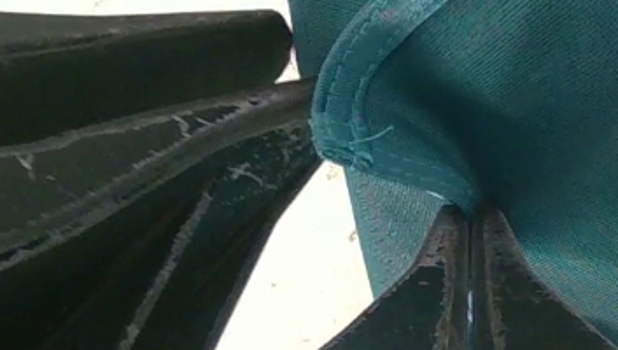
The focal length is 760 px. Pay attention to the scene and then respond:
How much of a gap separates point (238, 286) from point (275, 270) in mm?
78

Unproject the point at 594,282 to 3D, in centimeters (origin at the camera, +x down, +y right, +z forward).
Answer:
(2.0, 5.3, 13.4)

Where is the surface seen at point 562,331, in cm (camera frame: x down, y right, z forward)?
(1.8, 2.9, 8.4)

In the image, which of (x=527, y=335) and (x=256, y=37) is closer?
(x=527, y=335)

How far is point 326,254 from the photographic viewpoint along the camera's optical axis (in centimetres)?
20.8

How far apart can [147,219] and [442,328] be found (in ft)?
0.173

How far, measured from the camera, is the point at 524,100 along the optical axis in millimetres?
122

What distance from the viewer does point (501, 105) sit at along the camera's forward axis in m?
0.125

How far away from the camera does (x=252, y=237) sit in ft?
0.485

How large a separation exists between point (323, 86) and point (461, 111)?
2.4 centimetres

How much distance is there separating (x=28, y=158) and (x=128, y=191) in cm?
1.3

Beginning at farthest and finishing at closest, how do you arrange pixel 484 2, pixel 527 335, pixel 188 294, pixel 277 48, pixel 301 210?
1. pixel 301 210
2. pixel 277 48
3. pixel 188 294
4. pixel 484 2
5. pixel 527 335

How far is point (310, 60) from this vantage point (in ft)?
0.511

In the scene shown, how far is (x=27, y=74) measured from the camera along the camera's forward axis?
12.7 centimetres

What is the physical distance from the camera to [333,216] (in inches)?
7.78

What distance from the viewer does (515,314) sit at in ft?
0.294

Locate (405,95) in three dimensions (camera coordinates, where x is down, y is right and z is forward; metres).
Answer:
(-0.014, 0.017, 0.131)

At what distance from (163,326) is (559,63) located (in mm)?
78

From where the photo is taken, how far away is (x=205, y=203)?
0.131 metres

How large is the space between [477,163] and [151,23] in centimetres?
6.3

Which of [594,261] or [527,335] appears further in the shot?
[594,261]

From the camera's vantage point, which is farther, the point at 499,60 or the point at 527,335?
the point at 499,60

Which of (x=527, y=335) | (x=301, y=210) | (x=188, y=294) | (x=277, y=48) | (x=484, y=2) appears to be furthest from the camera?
(x=301, y=210)
